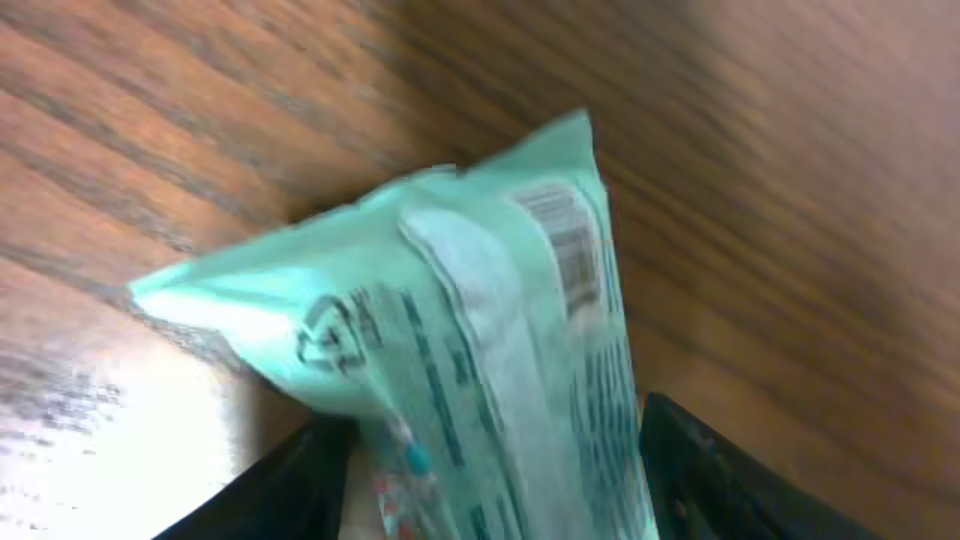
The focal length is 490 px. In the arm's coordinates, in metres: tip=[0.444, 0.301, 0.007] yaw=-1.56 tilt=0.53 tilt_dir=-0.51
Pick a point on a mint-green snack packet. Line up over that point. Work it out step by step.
Mint-green snack packet: pixel (480, 330)
Spot straight below the gripper: (474, 446)
Gap right in the picture ≈ -0.007 m
Gap up in the picture ≈ 0.025 m
Picture right, in the arm's axes = (cos(yaw), sin(yaw)) = (cos(-1.56), sin(-1.56)) = (0.011, -1.000)
Picture up, in the arm's axes = (-sin(yaw), cos(yaw)) = (1.000, 0.011)
Move = gap right × picture right + gap up × picture up = -0.007 × (0.011, -1.000) + 0.025 × (1.000, 0.011) = (0.025, 0.007) m
Target = tip + move = (0.444, 0.301) + (0.025, 0.007) = (0.469, 0.308) m
Distance to move = √(0.025² + 0.007²) = 0.026 m
Already lined up (within 0.02 m)? 0.026 ≥ 0.02, so no
